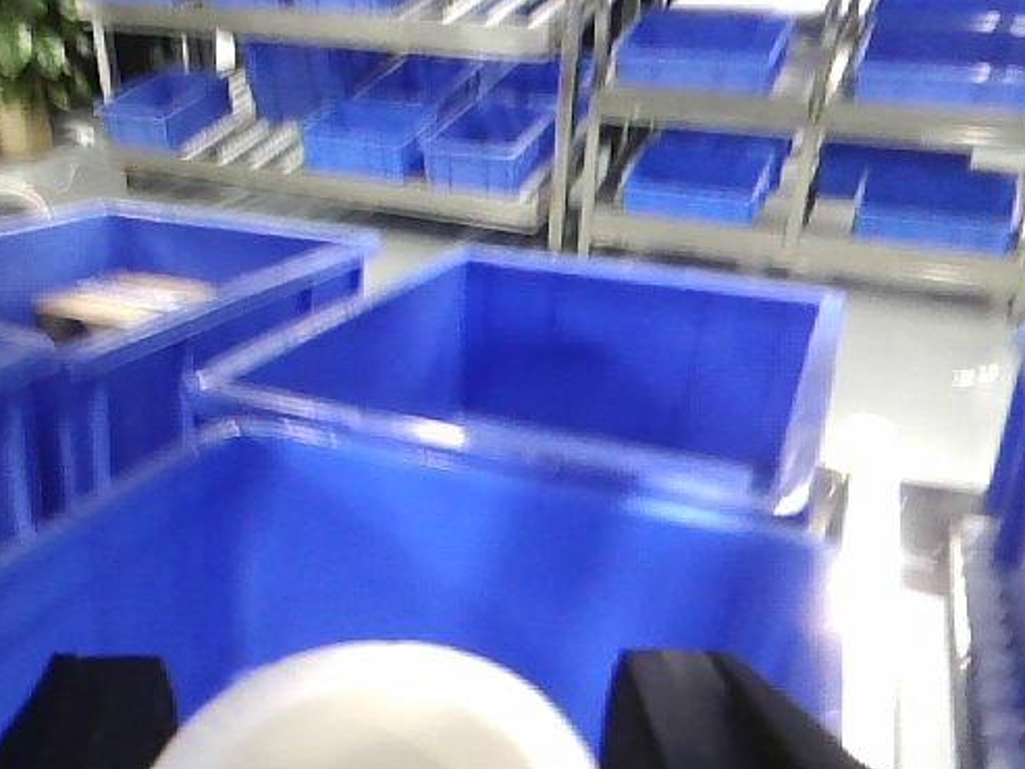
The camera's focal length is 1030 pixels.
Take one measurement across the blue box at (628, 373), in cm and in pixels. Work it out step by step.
True size: about 34.3 cm
Edge pixels: (298, 322), (826, 405)
Size in the image = sqrt((826 - 298)^2 + (405 - 322)^2) = 534 px
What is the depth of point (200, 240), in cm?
103.1
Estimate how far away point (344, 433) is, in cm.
55.9
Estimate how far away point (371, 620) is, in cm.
57.7
